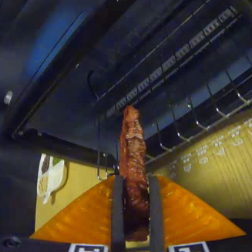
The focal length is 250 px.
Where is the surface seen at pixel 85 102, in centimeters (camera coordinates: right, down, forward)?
(-5.2, -3.4, 32.4)

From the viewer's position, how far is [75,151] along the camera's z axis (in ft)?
0.943

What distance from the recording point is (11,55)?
2.305ft

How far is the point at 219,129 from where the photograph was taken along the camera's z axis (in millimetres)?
258

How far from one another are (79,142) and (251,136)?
186 mm

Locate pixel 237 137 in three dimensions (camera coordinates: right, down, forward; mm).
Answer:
(112, 17, 239)

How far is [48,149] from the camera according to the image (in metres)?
0.270

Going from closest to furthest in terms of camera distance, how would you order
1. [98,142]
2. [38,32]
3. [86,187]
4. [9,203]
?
[98,142]
[86,187]
[38,32]
[9,203]

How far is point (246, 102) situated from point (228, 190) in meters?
0.100

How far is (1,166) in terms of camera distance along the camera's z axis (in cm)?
96.5

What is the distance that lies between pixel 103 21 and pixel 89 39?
18 millimetres

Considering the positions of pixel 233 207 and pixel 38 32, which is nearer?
pixel 233 207

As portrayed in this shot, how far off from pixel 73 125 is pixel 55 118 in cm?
2.5

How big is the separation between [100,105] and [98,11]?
0.700ft

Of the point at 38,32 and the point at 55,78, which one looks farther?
the point at 38,32

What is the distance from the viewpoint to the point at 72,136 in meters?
0.285

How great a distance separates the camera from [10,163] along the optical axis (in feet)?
3.241

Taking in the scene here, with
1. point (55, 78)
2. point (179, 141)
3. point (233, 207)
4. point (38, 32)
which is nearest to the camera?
point (55, 78)

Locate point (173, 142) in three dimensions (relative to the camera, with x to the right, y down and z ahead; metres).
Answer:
(0.048, 0.020, 0.261)

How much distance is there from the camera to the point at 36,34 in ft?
2.184

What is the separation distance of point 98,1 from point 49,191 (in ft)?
1.696

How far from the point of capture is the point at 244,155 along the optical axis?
0.742 ft

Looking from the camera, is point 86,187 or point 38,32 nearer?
point 86,187
